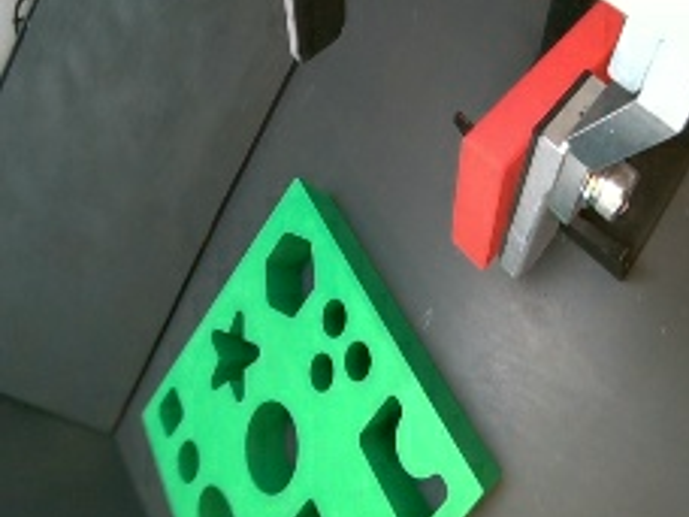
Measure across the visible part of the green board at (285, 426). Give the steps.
Physical span ≈ 24.2 cm
Edges: (171, 498), (417, 345)
Span in pixels = √((417 − 171)² + (498 − 345)²) = 290 px
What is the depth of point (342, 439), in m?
0.340
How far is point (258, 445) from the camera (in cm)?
39.3
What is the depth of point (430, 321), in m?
0.376
